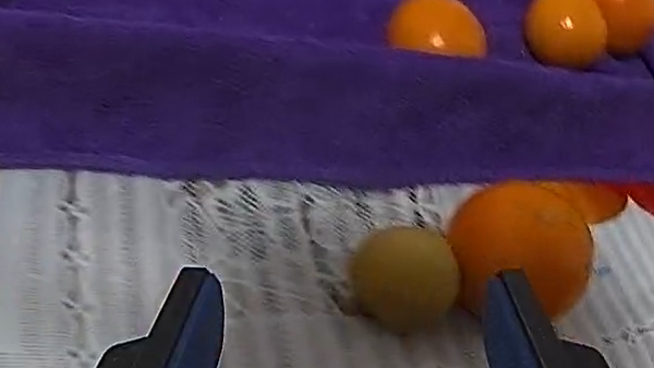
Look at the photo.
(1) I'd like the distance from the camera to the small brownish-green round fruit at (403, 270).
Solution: 5.9 inches
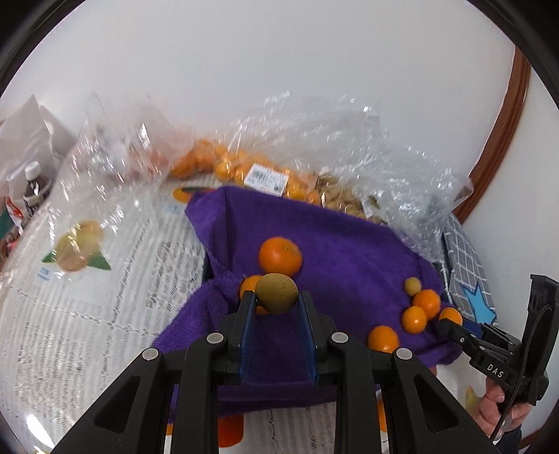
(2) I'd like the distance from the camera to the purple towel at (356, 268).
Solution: 10.2 inches
